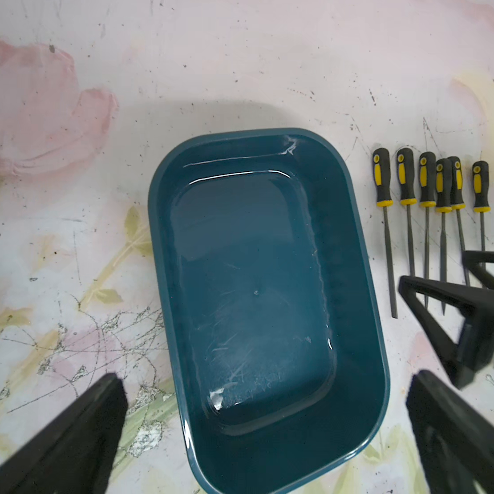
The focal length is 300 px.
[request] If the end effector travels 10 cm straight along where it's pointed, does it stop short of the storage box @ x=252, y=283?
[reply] yep
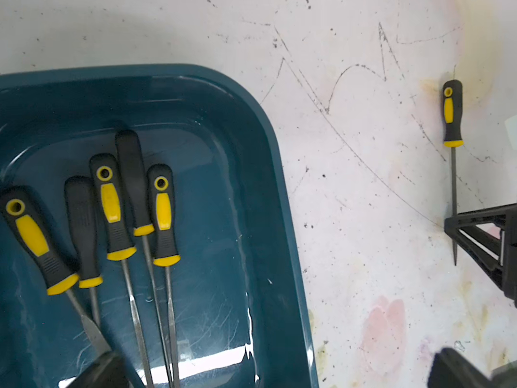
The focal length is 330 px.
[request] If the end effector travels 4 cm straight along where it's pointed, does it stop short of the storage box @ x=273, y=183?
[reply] yep
